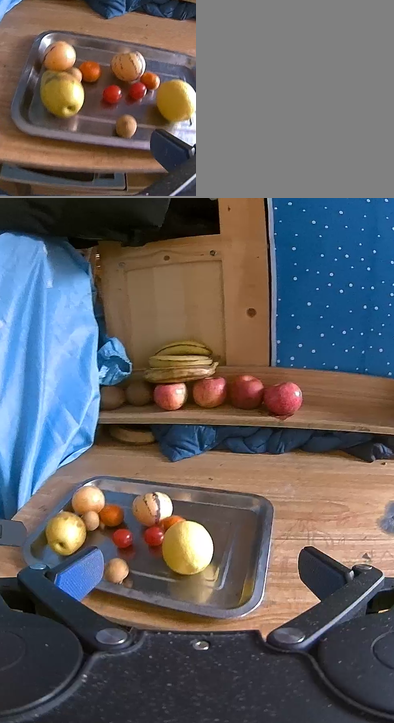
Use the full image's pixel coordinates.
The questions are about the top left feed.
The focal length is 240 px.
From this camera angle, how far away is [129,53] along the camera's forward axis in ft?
1.141

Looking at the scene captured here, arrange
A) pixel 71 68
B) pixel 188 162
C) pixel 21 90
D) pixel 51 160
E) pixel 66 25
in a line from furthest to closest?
pixel 66 25, pixel 71 68, pixel 21 90, pixel 51 160, pixel 188 162

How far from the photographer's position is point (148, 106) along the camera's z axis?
0.354 m

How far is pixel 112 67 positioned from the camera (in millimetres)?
361

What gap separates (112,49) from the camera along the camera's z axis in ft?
1.360

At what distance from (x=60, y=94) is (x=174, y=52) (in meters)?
0.250

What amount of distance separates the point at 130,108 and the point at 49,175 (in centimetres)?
17.5

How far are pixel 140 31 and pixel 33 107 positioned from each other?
11.12 inches

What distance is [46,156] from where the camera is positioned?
0.275 metres

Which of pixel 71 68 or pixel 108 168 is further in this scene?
pixel 71 68

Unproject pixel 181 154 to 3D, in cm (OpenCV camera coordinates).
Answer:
(3.9, 2.7, 10.7)

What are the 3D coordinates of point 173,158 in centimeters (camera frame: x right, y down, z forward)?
(3.8, 3.0, 11.5)

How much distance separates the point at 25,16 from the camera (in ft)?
1.447

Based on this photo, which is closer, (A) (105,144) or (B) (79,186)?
(A) (105,144)

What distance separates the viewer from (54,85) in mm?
282

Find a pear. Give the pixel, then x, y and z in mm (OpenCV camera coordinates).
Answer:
(61,94), at (-42, -4, 279)

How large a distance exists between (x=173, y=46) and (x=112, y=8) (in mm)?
150

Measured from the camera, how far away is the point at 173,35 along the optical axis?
0.492 metres
